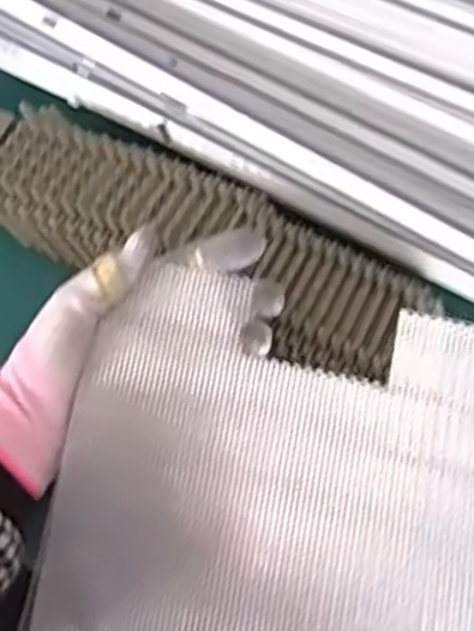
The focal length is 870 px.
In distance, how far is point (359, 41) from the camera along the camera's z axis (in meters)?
0.619

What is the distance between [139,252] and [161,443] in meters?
0.108

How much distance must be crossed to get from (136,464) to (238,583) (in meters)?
0.081

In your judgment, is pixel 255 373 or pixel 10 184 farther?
pixel 10 184

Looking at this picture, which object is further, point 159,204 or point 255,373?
point 159,204

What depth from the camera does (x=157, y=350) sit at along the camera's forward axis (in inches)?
19.78

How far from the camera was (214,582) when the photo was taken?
0.502m

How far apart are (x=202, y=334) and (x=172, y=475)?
3.14 inches

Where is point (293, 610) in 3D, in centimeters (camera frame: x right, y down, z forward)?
(2.7, 15.3, 50.4)

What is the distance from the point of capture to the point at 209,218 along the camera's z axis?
0.567 m

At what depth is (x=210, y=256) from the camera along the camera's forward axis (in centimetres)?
50.3

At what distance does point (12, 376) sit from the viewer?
482 mm

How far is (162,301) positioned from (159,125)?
0.531 ft

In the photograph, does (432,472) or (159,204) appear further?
(159,204)

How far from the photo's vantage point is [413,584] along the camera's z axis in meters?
0.507

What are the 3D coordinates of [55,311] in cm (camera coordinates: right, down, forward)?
(-10.1, -0.3, 47.8)

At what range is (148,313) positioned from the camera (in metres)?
0.500

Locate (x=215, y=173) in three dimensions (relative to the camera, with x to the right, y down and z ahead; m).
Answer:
(-0.015, -0.098, 0.589)

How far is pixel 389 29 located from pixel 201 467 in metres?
0.332

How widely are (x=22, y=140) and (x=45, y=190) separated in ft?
0.153

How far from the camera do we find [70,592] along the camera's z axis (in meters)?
0.503
